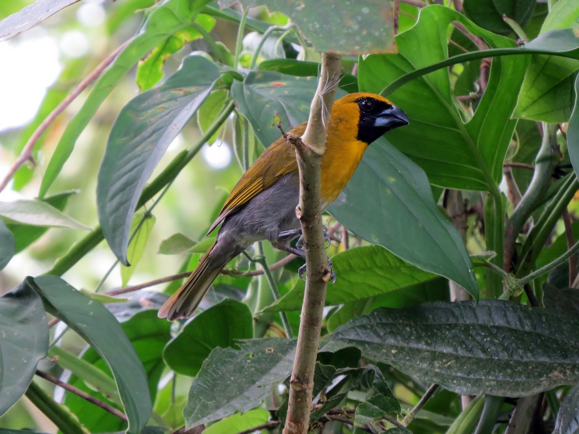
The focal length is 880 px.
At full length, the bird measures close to 174mm.
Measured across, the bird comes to 60mm.
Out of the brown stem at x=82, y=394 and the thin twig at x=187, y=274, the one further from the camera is the thin twig.
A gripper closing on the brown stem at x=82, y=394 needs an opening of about 3mm.
